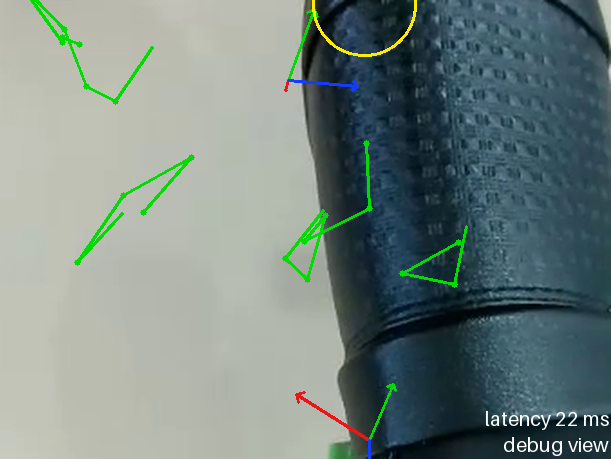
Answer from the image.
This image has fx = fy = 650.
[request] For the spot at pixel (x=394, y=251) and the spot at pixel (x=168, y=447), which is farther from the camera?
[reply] the spot at pixel (x=168, y=447)
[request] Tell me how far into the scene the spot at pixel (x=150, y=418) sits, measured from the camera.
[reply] 331 millimeters
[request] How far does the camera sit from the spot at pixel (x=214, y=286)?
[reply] 318 millimeters
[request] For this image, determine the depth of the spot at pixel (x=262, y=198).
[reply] 310 millimeters
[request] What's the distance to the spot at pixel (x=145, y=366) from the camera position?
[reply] 326 millimeters
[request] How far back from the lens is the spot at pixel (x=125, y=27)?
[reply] 295 millimeters
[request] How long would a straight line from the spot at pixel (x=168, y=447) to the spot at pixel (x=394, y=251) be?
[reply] 263 millimeters
